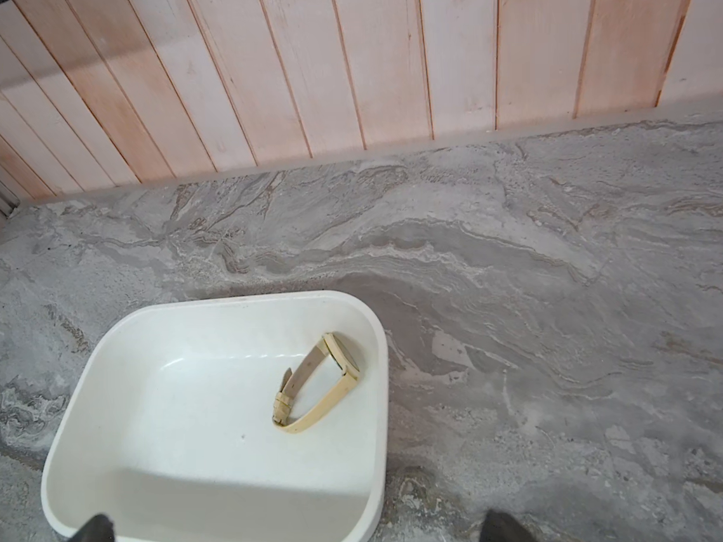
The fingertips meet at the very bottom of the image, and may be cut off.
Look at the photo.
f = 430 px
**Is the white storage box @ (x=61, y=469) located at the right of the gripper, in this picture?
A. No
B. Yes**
A

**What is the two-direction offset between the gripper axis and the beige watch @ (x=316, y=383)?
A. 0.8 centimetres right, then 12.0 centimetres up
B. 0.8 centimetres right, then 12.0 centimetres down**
B

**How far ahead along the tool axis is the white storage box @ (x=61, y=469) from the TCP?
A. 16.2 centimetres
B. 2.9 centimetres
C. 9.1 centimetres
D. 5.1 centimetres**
A

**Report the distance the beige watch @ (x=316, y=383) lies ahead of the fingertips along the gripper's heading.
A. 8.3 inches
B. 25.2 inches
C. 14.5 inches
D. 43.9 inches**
A

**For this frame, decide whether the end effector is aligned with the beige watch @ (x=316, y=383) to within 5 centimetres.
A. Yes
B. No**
B

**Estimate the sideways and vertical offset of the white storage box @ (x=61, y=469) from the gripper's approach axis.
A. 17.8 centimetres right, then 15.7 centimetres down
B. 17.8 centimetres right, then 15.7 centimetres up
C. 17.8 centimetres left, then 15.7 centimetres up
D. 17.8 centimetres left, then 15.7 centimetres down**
D

